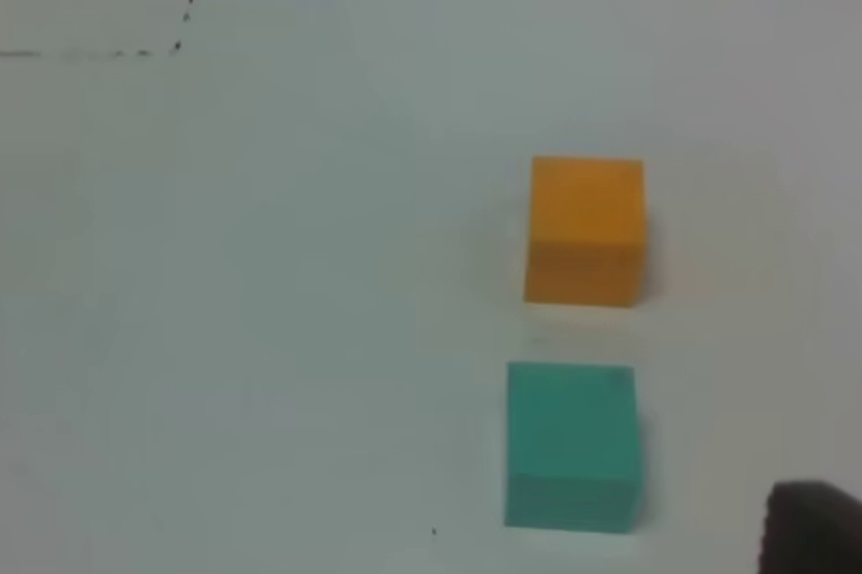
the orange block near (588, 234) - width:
4.0 cm
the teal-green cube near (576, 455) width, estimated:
4.0 cm
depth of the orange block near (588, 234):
40.7 cm
